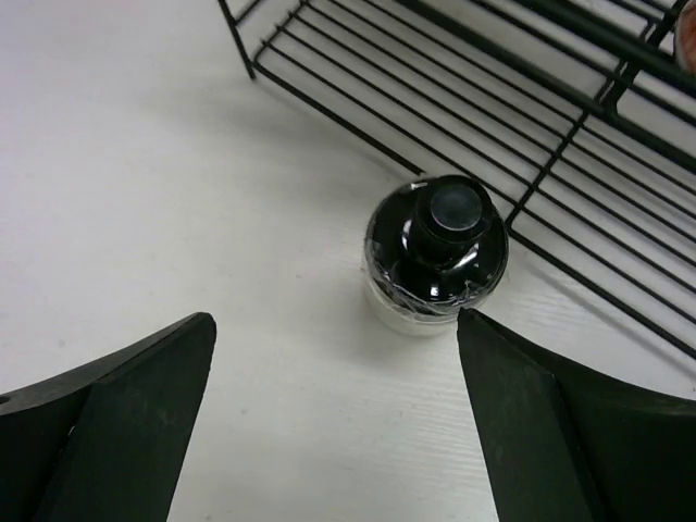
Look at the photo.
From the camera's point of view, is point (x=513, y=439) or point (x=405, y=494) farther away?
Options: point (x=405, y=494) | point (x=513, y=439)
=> point (x=405, y=494)
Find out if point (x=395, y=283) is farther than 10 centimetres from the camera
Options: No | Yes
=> Yes
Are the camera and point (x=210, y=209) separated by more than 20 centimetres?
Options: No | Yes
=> Yes
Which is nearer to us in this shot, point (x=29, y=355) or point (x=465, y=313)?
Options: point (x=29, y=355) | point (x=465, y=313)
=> point (x=465, y=313)
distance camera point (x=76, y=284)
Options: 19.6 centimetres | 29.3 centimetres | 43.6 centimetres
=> 29.3 centimetres
